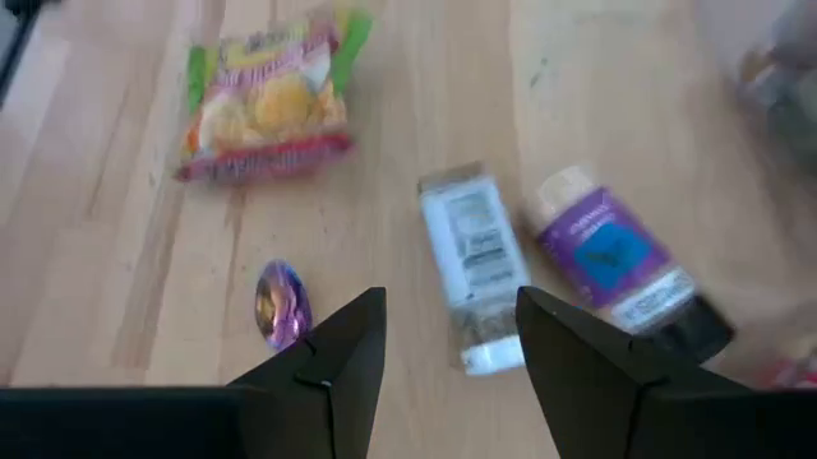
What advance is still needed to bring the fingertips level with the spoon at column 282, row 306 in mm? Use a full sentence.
The approach depth from the fingertips to the spoon at column 282, row 306 is about 112 millimetres.
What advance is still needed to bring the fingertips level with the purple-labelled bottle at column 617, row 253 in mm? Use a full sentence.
The approach depth from the fingertips to the purple-labelled bottle at column 617, row 253 is about 87 millimetres.
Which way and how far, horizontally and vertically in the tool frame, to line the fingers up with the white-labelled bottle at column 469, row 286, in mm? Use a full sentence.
The alignment correction needed for the white-labelled bottle at column 469, row 286 in the gripper frame is 18 millimetres to the right and 41 millimetres down.
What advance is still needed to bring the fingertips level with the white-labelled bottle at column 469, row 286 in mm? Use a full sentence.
The approach depth from the fingertips to the white-labelled bottle at column 469, row 286 is about 86 millimetres.
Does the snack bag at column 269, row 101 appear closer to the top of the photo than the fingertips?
Yes.
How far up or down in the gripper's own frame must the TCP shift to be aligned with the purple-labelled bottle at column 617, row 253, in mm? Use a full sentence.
For the arm to point straight at the purple-labelled bottle at column 617, row 253, its up/down shift in the gripper's frame is 23 millimetres down.
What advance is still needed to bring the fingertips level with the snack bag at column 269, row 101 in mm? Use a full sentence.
The approach depth from the fingertips to the snack bag at column 269, row 101 is about 165 millimetres.
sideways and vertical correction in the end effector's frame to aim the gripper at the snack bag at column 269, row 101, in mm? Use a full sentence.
The alignment correction needed for the snack bag at column 269, row 101 in the gripper frame is 96 millimetres to the left and 42 millimetres up.
